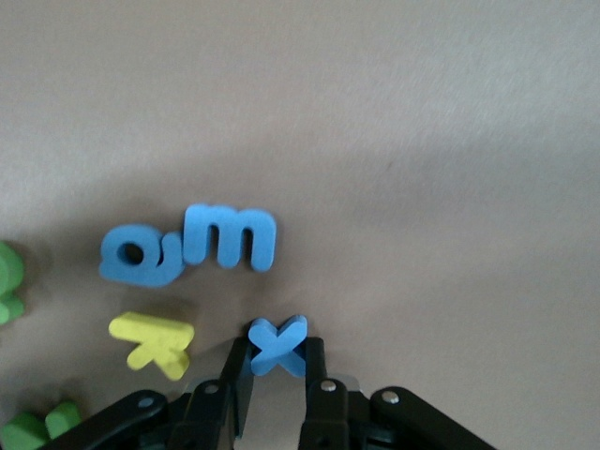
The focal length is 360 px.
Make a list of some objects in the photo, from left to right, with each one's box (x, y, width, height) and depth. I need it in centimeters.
1. yellow letter: [109, 312, 85, 69], 14.9 cm
2. blue letter m: [183, 204, 94, 67], 14.3 cm

